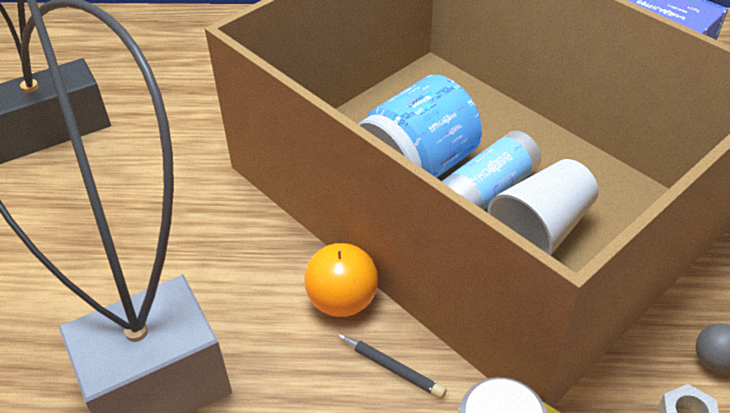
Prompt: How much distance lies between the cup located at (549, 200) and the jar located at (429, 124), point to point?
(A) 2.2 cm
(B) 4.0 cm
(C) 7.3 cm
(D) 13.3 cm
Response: D

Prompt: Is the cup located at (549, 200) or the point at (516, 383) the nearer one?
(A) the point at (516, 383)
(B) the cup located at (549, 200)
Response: A

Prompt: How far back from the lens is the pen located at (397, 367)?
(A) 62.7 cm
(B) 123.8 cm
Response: A

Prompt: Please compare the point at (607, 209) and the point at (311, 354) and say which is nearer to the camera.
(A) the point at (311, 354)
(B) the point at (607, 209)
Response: A

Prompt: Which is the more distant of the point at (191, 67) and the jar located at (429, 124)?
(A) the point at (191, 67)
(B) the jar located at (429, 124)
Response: A

